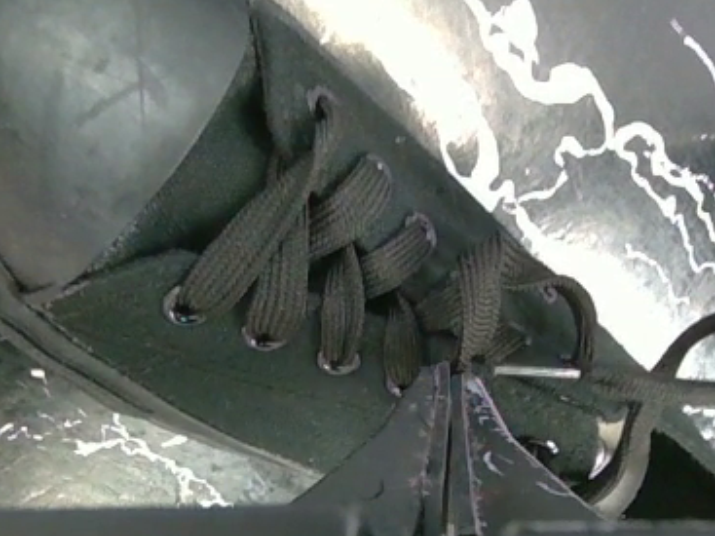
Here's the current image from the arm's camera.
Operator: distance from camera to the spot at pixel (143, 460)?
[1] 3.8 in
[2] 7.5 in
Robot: 2
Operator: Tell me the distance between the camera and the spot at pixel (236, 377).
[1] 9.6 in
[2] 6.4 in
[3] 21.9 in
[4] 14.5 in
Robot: 2
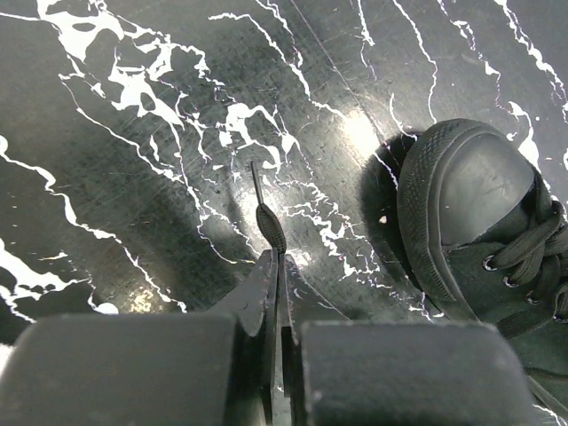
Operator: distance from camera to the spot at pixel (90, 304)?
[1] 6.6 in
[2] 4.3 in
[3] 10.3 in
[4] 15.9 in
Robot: 1
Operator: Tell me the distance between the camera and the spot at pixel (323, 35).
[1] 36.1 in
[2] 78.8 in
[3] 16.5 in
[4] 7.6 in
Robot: 4
